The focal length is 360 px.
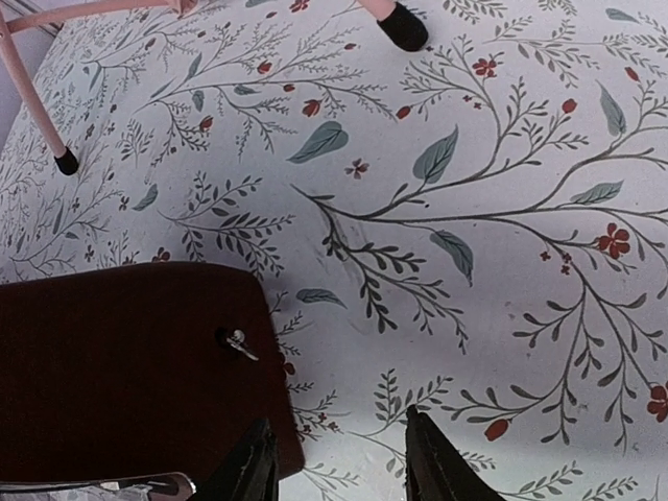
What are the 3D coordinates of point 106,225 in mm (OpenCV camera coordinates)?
(-175, -17, 234)

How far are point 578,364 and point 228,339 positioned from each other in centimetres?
14.3

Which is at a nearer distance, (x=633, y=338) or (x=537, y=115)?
(x=633, y=338)

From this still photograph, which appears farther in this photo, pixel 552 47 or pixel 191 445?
pixel 552 47

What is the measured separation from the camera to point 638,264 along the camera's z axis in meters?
0.114

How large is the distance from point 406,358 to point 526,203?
0.278ft

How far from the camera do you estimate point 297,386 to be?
0.157 meters

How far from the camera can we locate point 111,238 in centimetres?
22.9

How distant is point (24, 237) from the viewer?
302 mm

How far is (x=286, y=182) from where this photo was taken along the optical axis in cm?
18.2

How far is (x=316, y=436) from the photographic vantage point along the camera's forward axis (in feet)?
0.487

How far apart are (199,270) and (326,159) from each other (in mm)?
84

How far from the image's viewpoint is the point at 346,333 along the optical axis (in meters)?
0.154

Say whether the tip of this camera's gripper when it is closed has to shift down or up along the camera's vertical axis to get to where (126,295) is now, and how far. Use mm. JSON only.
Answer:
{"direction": "up", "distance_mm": 36}

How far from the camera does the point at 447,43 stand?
0.167 meters

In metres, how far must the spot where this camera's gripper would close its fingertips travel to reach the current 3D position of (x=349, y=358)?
0.059

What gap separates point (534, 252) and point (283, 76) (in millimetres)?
171

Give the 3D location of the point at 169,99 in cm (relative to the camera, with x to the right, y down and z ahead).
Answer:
(-12.8, -11.5, 23.9)

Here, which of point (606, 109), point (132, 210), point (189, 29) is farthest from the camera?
point (189, 29)

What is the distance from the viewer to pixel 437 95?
16.2 centimetres

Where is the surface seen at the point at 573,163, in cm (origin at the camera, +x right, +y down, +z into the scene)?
(10.7, -3.8, 13.3)

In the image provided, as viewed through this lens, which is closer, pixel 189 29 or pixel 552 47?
pixel 552 47

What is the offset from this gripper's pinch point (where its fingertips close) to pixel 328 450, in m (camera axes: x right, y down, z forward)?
(-0.005, 0.040, 0.052)

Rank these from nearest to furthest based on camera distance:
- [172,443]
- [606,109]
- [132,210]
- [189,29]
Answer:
1. [172,443]
2. [606,109]
3. [132,210]
4. [189,29]

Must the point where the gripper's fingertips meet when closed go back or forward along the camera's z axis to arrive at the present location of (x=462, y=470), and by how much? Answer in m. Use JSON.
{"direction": "back", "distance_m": 0.031}

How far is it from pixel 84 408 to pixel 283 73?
202 mm

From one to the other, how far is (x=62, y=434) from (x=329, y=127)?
0.587 feet
